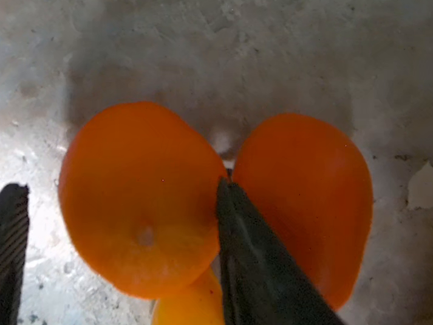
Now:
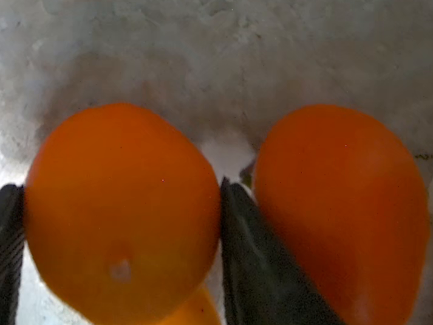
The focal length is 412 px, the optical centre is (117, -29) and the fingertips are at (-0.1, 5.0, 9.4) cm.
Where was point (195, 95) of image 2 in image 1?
[202, 102]
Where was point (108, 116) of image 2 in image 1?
[134, 111]
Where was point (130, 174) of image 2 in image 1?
[150, 164]
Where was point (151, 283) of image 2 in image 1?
[169, 251]
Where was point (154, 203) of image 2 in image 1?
[171, 187]
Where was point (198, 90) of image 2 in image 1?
[205, 97]
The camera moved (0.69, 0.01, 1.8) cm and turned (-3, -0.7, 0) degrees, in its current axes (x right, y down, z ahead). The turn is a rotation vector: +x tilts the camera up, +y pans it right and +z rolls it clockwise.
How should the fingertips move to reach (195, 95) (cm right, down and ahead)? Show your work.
Same point in image 1: (202, 102)
Lens distortion: small, but non-square pixels can throw off triangulation
Depth ≈ 10.8 cm
Right of the camera ≈ 2.0 cm
Down from the camera ≈ 3.0 cm
From the fingertips = (right, down, depth) - fingertips = (2.0, 3.0, 10.8) - (-0.1, 5.0, 9.4) = (2.1, -2.0, 1.4) cm
Would closing now pinch that exact spot? no
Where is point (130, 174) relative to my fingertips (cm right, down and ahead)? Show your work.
Same point in image 1: (150, 164)
Lens distortion: small
With the camera's turn undone = (150, 164) rotated by (3, 0.7, 0) degrees = (154, 138)
Parallax in y = 138 - 174 = -36 px
Pixels from centre = 138 - (-29) = 167 px
Depth = (focal length * move down - pixels from centre * move ahead) / parallax = (412 * 0.01 - 167 * 1.8) / (-36) = (4.12 - 300.6) / (-36) = -296.48 / (-36) = 8.2 cm
Right of the camera ≈ 0.2 cm
Down from the camera ≈ 3.8 cm
From the fingertips = (right, down, depth) - fingertips = (0.2, 3.8, 8.2) - (-0.1, 5.0, 9.4) = (0.3, -1.2, -1.2) cm
Would closing now pinch that exact spot? maybe
